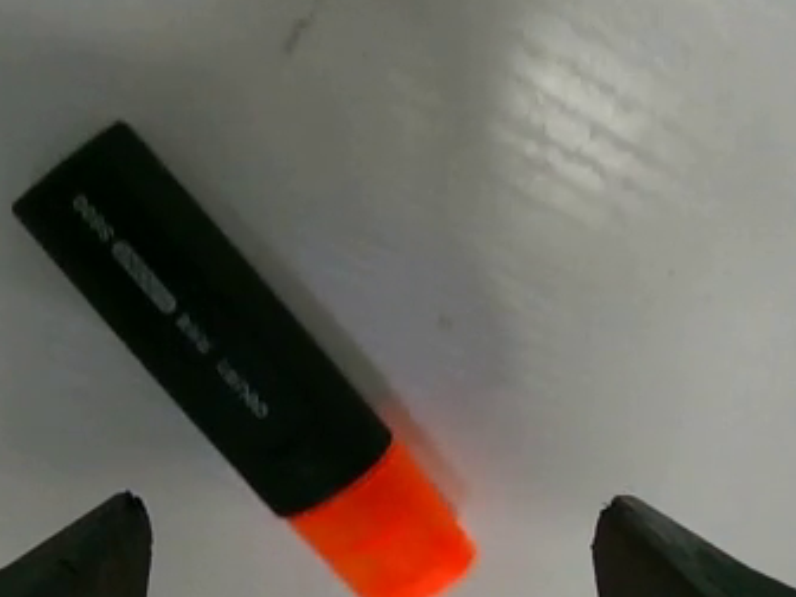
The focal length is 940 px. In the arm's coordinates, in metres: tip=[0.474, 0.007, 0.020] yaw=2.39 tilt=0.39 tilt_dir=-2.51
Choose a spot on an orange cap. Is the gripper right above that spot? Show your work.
Orange cap: pixel (389, 536)
Where the gripper would land: (364, 453)
Offset right in the picture ≈ 0.004 m
Offset up in the picture ≈ -0.018 m
Picture right, in the arm's axes = (cos(yaw), sin(yaw)) = (cos(2.39), sin(2.39)) = (-0.731, 0.683)
Picture up, in the arm's axes = (-sin(yaw), cos(yaw)) = (-0.683, -0.731)
Move = offset right × picture right + offset up × picture up = 0.004 × (-0.731, 0.683) + (-0.018) × (-0.683, -0.731) = (0.009, 0.016) m
Target = tip + move = (0.474, 0.007) + (0.009, 0.016) = (0.483, 0.023) m
Length of the move = √(0.009² + 0.016²) = 0.018 m
Lined up (within 0.02 m)? 0.018 < 0.02, so yes
